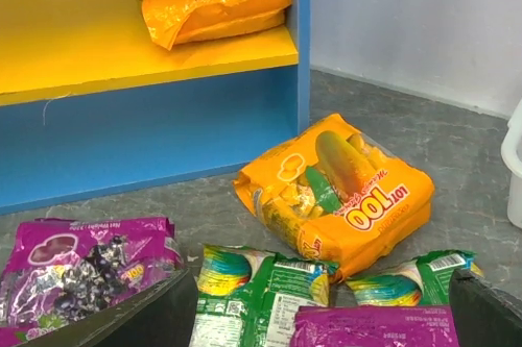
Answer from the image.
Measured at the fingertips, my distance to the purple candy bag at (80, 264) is 29.9 cm.
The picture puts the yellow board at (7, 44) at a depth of 41.2 cm.
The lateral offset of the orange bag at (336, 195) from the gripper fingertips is 1.1 cm right.
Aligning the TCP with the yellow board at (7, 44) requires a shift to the left.
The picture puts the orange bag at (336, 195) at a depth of 43.1 cm.
